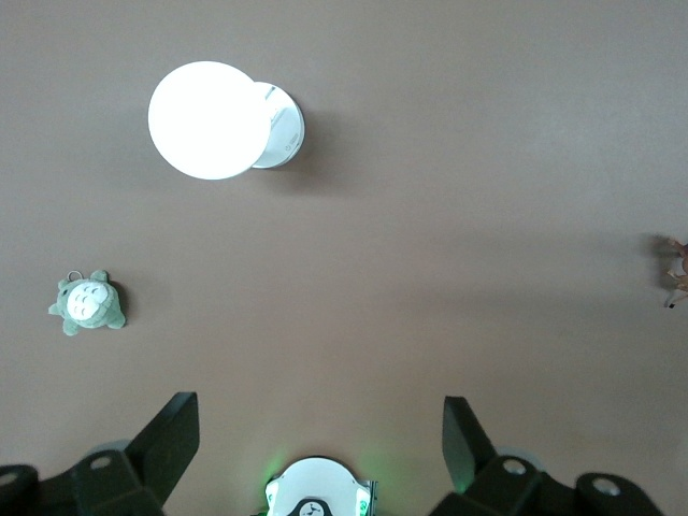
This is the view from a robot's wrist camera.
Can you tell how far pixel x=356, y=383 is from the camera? 70.4 cm.
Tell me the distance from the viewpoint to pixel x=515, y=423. 70.5 cm.
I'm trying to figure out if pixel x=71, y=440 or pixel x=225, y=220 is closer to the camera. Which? Pixel x=225, y=220.
